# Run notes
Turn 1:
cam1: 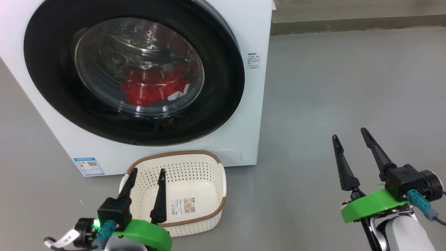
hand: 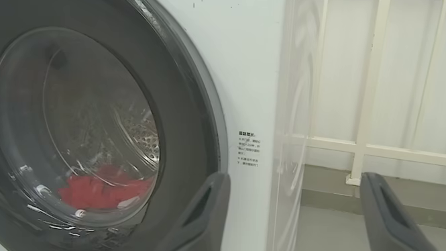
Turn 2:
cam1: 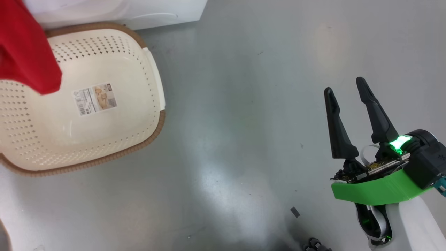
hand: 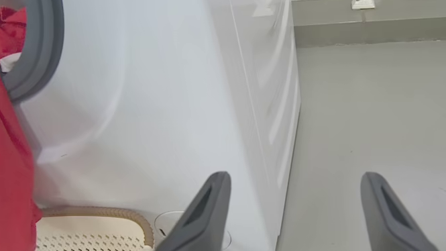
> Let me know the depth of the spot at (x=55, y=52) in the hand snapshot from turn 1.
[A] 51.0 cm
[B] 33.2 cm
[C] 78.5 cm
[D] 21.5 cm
[A]
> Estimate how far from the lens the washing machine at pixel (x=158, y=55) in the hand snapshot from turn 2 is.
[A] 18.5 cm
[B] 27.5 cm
[B]
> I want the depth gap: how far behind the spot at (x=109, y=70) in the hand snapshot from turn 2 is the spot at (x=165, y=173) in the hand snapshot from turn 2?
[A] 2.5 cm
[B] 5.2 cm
[B]
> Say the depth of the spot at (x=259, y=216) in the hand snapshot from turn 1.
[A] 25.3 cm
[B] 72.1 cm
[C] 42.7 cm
[C]
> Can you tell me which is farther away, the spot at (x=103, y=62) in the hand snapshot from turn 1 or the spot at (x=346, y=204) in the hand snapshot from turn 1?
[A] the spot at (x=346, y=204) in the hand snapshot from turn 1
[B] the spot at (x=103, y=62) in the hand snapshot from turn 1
[A]
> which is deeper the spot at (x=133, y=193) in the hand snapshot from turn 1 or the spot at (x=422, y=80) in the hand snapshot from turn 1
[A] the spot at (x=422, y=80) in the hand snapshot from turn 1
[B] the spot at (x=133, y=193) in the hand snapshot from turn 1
[A]
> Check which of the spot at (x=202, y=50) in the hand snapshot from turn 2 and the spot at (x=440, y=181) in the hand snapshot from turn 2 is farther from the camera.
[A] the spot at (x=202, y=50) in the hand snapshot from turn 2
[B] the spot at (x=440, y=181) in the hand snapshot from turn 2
[B]
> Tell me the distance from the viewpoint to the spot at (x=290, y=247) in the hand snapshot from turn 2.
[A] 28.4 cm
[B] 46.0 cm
[B]
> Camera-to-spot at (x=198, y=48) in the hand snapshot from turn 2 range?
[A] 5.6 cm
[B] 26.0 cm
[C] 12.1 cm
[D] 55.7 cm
[B]
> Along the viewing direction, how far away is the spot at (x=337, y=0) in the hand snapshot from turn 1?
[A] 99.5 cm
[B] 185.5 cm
[A]
